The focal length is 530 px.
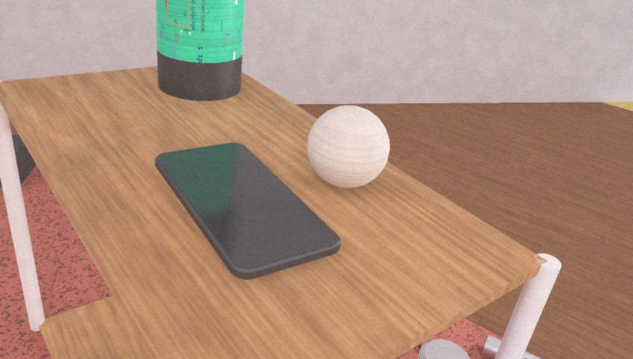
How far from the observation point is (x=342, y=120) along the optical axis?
381 mm

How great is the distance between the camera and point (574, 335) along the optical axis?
74.89 inches

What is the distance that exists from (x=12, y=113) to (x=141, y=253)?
0.239m

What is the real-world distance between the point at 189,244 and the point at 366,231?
12.0cm

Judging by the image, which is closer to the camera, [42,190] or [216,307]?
[216,307]

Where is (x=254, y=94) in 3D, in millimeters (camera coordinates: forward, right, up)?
(570, -67, 92)

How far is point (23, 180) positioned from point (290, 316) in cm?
84.9

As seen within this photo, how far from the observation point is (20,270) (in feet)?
2.033

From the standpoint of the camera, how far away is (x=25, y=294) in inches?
25.09

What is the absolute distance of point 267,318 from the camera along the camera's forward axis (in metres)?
0.283

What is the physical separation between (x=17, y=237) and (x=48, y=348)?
0.145 m

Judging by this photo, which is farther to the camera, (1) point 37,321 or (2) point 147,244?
(1) point 37,321

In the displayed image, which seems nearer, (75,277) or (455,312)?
(455,312)

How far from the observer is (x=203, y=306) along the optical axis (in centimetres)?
28.5

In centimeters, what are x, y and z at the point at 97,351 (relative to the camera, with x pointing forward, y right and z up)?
(63.9, -26.5, -20.8)

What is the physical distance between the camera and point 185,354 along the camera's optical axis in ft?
0.838

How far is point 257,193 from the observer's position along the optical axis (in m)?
0.377

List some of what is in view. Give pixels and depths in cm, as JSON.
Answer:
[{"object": "ball", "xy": [348, 146], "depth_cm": 37.6}, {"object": "phone", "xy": [245, 210], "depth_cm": 35.6}]
